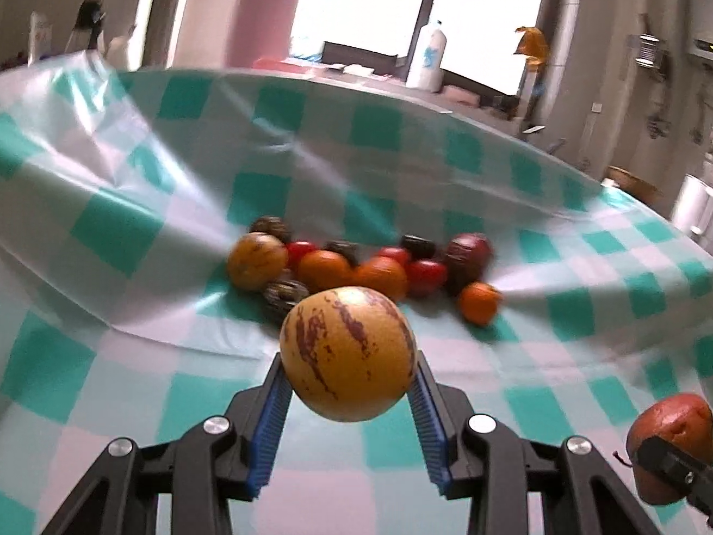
the melon at column 347, row 354 observed depth: 9.1 centimetres
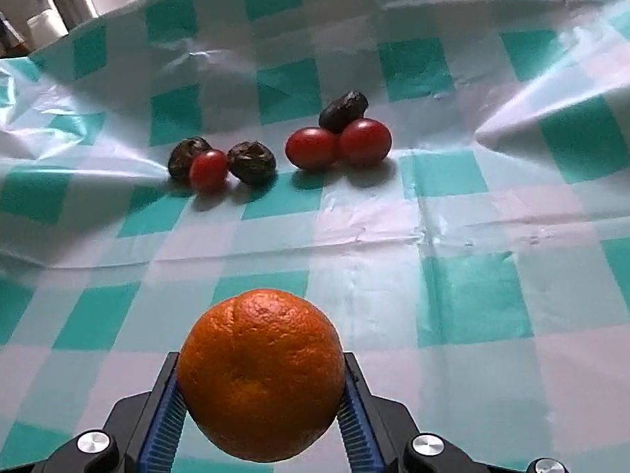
the tomatoes at column 310, row 147 observed depth: 29.9 centimetres
